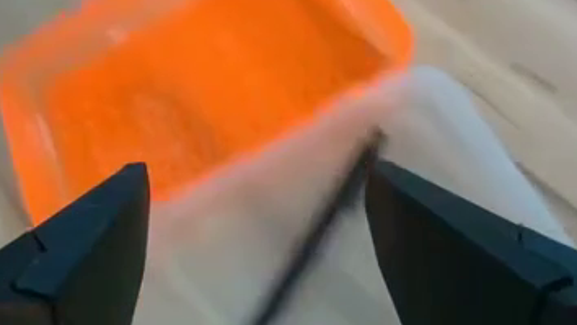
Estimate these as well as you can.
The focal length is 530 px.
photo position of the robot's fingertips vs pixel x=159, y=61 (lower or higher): Lower
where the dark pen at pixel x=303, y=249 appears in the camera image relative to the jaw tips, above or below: Below
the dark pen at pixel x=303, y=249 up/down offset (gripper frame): Down by 0.10 m
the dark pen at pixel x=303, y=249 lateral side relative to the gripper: Right
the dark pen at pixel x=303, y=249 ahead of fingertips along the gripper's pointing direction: 0.12 m
